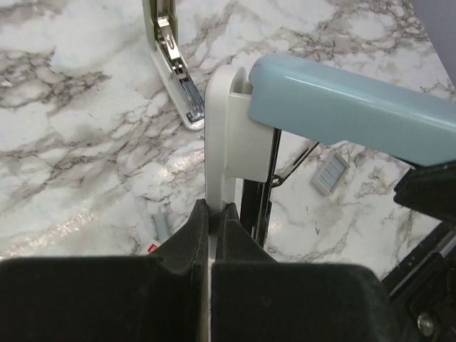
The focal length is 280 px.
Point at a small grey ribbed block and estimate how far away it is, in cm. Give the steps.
Pixel: (328, 177)
Endpoints: (320, 166), (341, 180)
Apparent span = sqrt((341 - 320)^2 + (180 - 166)^2) = 25 px
Real span ≈ 3.6 cm
Distance from the camera = focal length * real span / apparent span = 280 * 3.6 / 25 = 40.3 cm
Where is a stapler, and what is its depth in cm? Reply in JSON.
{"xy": [160, 18], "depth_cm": 27.1}
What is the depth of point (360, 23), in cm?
45.2
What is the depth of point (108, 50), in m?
0.299
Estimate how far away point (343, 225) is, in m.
0.369
